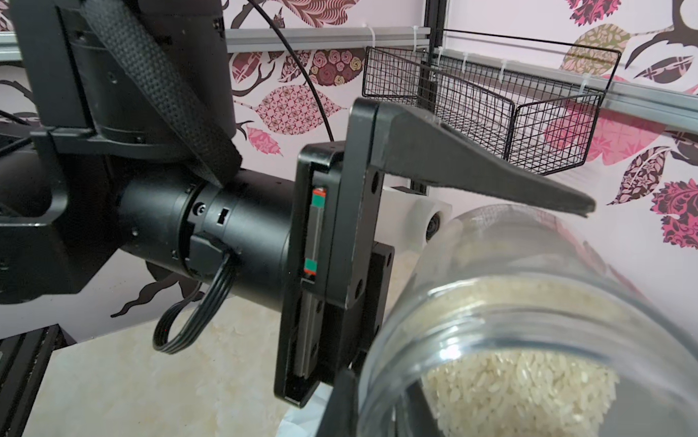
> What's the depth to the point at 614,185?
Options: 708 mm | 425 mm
425 mm
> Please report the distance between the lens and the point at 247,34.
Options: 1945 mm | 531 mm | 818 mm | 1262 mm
531 mm
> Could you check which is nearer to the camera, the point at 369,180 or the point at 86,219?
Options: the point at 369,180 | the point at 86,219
the point at 369,180
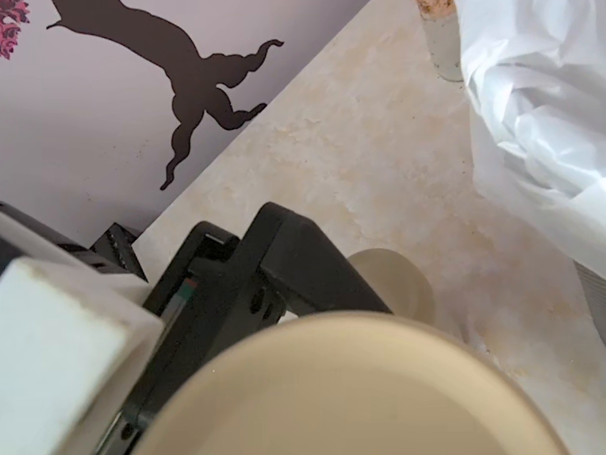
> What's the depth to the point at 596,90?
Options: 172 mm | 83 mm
172 mm
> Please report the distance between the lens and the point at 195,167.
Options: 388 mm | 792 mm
792 mm
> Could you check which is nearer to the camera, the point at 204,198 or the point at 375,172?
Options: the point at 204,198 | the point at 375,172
the point at 375,172
